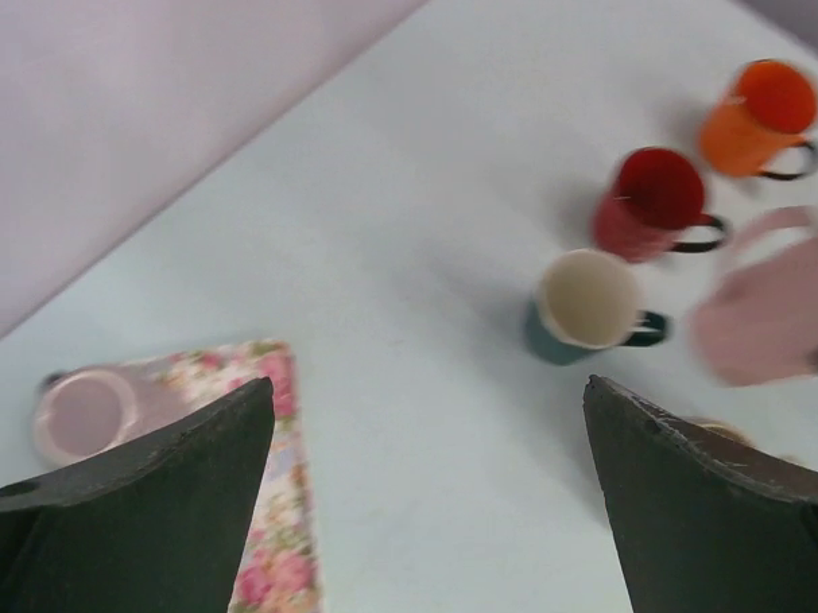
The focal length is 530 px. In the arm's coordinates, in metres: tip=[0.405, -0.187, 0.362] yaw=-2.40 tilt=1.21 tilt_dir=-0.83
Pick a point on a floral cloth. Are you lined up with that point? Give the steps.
Floral cloth: at (274, 612)
Going straight down, the gripper lands at: (426, 471)
Gap right in the picture ≈ -0.128 m
Gap up in the picture ≈ -0.116 m
Picture right, in the arm's axes = (cos(yaw), sin(yaw)) = (cos(-2.40), sin(-2.40)) = (-0.737, -0.675)
Picture up, in the arm's axes = (-sin(yaw), cos(yaw)) = (0.675, -0.737)
Move = gap right · picture right + gap up · picture up = -0.128 · (-0.737, -0.675) + (-0.116) · (0.675, -0.737) = (0.016, 0.172) m
Goal = tip + move = (0.405, -0.187) + (0.016, 0.172) = (0.421, -0.015) m
Distance to move = √(0.016² + 0.172²) = 0.173 m
Lined up (within 0.02 m)? 0.173 ≥ 0.02, so no
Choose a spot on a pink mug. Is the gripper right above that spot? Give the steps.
Pink mug: at (783, 315)
Going straight down, the gripper lands at: (426, 471)
Gap right in the picture ≈ 0.213 m
Gap up in the picture ≈ 0.075 m
Picture right, in the arm's axes = (cos(yaw), sin(yaw)) = (cos(-2.40), sin(-2.40)) = (-0.737, -0.675)
Picture up, in the arm's axes = (-sin(yaw), cos(yaw)) = (0.675, -0.737)
Move = gap right · picture right + gap up · picture up = 0.213 · (-0.737, -0.675) + 0.075 · (0.675, -0.737) = (-0.106, -0.199) m
Goal = tip + move = (0.405, -0.187) + (-0.106, -0.199) = (0.299, -0.386) m
Distance to move = √((-0.106)² + (-0.199)²) = 0.225 m
Lined up (within 0.02 m)? 0.225 ≥ 0.02, so no
